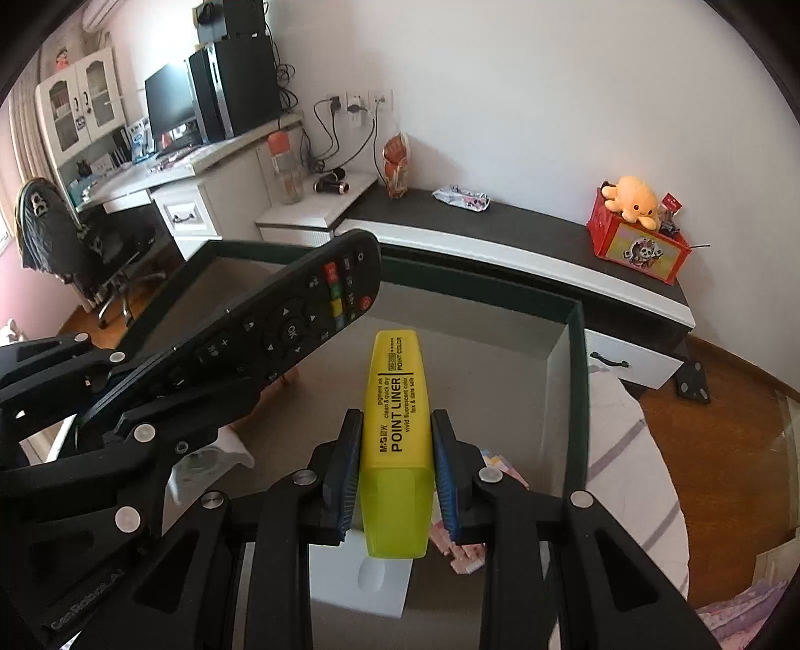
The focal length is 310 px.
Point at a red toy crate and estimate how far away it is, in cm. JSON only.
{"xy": [638, 245], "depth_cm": 67.5}
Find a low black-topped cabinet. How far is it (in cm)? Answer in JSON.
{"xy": [525, 235], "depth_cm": 82.8}
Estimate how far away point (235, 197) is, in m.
0.795
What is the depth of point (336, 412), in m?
0.176
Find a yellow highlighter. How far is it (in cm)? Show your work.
Location: (398, 415)
Endpoints: (361, 444), (431, 444)
Span in the image = 431 - 361 = 70 px
Real span ≈ 2.3 cm
Depth = focal length × real span / span in the image = 310 × 2.3 / 70 = 10.2 cm
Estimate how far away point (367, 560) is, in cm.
10.7
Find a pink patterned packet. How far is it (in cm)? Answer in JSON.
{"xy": [465, 550], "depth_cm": 10.7}
